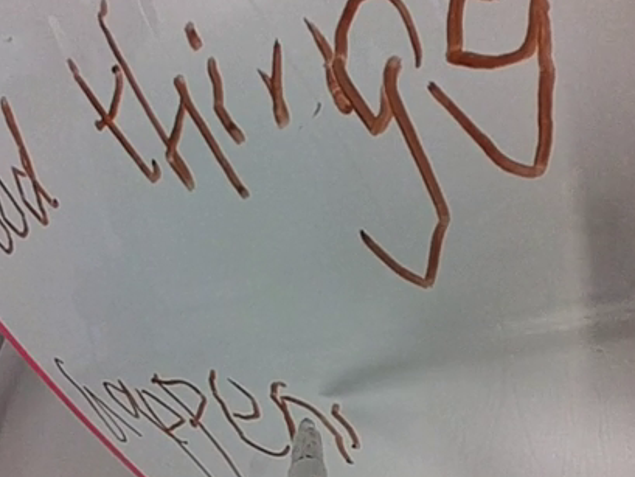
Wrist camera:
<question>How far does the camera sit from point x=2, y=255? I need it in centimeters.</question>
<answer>19.6 centimeters</answer>
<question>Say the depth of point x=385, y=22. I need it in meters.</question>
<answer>0.096 meters</answer>
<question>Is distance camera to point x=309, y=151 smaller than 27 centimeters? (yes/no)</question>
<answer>yes</answer>
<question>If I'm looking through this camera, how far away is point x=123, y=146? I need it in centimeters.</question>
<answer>13.8 centimeters</answer>
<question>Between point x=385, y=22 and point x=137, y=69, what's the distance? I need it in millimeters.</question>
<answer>62 millimeters</answer>
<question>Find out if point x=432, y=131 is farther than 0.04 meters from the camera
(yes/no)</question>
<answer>yes</answer>
